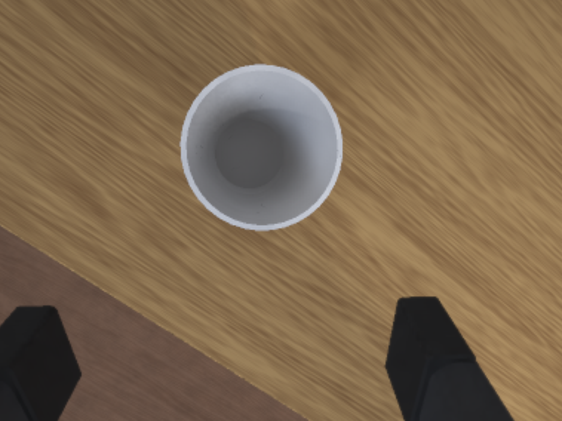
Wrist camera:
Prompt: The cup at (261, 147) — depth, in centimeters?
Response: approximately 29.8 centimeters

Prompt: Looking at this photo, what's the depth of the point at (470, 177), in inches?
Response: approximately 13.3 inches

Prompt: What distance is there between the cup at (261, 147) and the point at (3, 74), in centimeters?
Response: approximately 20.0 centimeters

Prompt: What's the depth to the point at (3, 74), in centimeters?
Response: approximately 26.3 centimeters

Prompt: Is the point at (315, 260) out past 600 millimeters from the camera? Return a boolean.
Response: false

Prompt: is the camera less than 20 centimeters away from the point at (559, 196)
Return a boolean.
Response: false

